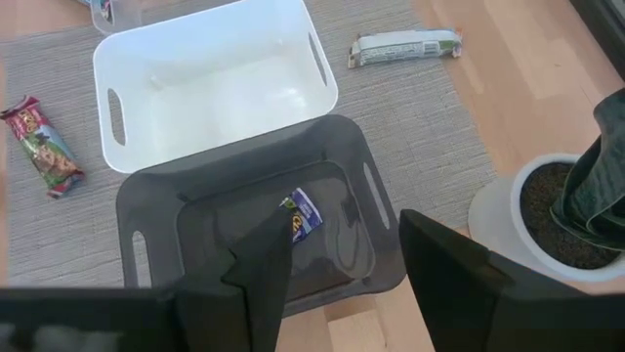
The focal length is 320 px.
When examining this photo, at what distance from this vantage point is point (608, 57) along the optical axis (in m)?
0.356

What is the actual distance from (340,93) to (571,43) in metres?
0.275

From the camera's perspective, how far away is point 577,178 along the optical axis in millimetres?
188

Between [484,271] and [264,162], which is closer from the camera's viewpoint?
[484,271]

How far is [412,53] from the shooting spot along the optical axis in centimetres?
35.1

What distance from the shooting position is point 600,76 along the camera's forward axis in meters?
0.349

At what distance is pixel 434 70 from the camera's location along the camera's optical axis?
353 mm

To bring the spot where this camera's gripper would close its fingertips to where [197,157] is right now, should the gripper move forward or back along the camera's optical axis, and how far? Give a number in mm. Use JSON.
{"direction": "forward", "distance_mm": 139}

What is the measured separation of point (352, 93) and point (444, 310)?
0.296m

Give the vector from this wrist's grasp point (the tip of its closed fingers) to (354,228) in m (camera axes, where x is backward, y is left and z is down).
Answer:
(-0.194, -0.031, 0.031)

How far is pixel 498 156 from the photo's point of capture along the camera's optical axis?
1.062 ft

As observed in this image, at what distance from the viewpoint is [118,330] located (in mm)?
36

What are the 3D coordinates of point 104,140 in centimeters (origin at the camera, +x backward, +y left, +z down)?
(-24.6, 16.1, -2.8)

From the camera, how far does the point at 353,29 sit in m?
0.370

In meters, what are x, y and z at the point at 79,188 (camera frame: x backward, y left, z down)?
(-0.320, 0.235, 0.012)

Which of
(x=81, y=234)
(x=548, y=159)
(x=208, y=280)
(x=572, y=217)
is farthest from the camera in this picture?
(x=81, y=234)

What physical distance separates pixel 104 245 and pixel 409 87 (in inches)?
13.76

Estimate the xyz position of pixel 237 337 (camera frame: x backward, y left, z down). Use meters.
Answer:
(-0.062, 0.014, 0.032)

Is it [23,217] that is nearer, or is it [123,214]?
[123,214]

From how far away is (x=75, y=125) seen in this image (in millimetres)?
341

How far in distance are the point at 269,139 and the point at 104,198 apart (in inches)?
7.56

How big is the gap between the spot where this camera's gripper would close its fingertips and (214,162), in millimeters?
174

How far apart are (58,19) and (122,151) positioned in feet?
0.822

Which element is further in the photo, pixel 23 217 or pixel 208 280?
pixel 23 217

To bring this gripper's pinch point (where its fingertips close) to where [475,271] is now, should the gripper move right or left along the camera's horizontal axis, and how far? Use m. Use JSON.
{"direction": "right", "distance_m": 0.023}

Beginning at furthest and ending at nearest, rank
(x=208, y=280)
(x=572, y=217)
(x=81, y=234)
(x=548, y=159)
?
(x=81, y=234) → (x=548, y=159) → (x=572, y=217) → (x=208, y=280)

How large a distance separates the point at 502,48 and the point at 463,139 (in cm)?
12.8
